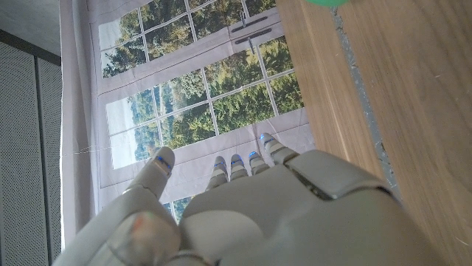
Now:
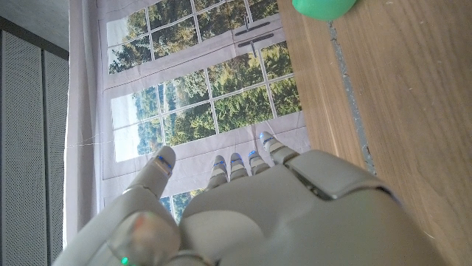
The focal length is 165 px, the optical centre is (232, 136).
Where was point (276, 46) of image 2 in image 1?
[275, 41]
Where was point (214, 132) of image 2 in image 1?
[213, 134]
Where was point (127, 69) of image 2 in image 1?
[121, 73]
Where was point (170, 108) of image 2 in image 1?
[167, 111]
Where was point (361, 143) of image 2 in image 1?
[374, 140]
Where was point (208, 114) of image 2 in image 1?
[207, 115]
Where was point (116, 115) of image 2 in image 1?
[112, 121]
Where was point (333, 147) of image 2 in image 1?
[341, 144]
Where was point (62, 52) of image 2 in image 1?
[55, 59]
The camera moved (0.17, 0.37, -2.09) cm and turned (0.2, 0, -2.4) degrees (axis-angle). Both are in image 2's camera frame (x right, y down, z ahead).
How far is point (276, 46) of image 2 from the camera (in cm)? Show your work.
Same point in image 1: (275, 41)
Lens distortion: small, but non-square pixels can throw off triangulation
Estimated depth ≈ 56.0 cm
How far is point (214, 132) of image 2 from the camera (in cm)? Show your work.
Same point in image 1: (213, 134)
Lens distortion: small
Without the rotation = (213, 134) rotated by (-0.2, 0, 2.4) degrees = (213, 134)
Disparity in y = 134 - 132 = 2 px, too small to triangulate
Estimated depth ≈ 55.8 cm
